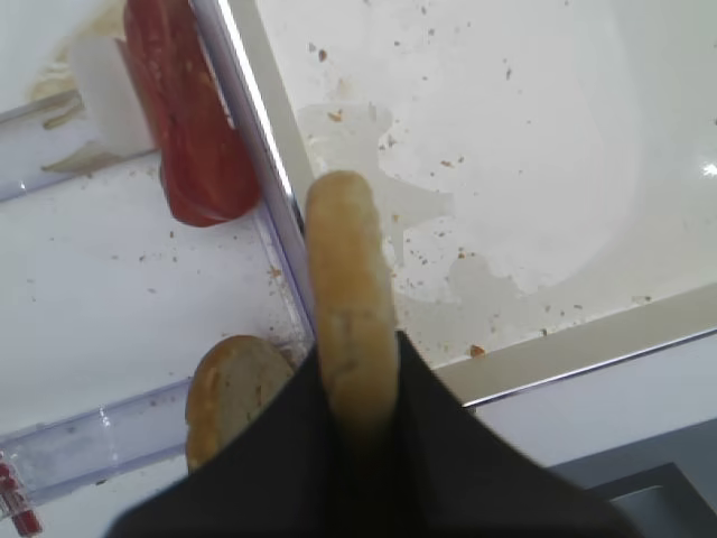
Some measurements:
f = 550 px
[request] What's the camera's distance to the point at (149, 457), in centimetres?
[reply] About 27.1 centimetres.
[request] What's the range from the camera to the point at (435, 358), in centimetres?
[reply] Approximately 26.2 centimetres.
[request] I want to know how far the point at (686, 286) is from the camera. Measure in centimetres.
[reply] Maybe 25.6 centimetres.
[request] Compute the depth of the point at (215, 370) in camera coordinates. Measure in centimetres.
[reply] About 19.3 centimetres from the camera.
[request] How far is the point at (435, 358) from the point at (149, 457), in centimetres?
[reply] Around 14.8 centimetres.
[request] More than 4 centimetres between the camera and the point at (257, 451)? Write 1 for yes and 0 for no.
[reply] 1
